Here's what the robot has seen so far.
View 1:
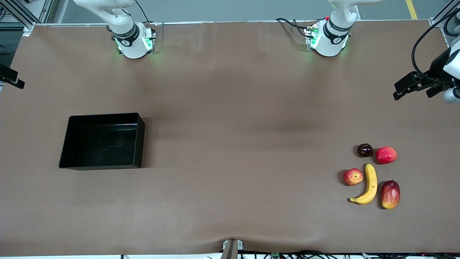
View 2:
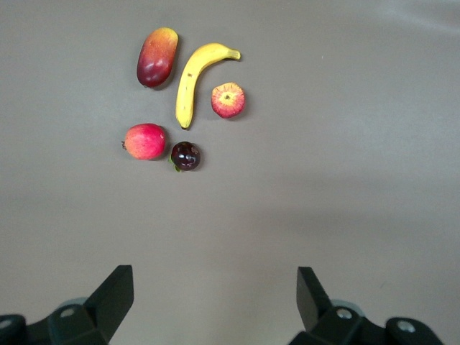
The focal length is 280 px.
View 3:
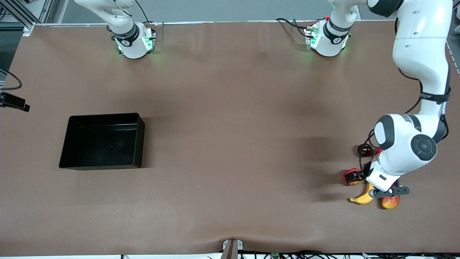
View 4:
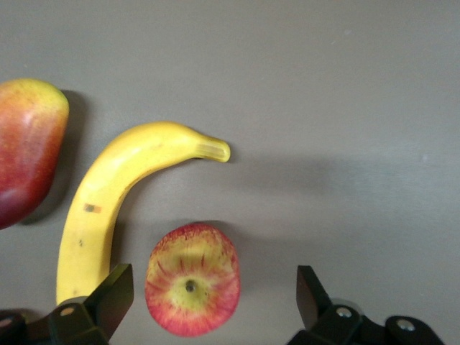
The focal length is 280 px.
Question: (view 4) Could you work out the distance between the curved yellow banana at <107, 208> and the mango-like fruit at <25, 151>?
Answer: around 6.8cm

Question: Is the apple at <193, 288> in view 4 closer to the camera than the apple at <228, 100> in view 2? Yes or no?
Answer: yes

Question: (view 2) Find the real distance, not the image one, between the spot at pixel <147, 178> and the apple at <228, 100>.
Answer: around 24.9cm

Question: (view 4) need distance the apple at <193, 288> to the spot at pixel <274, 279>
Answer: around 9.0cm

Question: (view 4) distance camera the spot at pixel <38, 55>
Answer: around 23.2cm

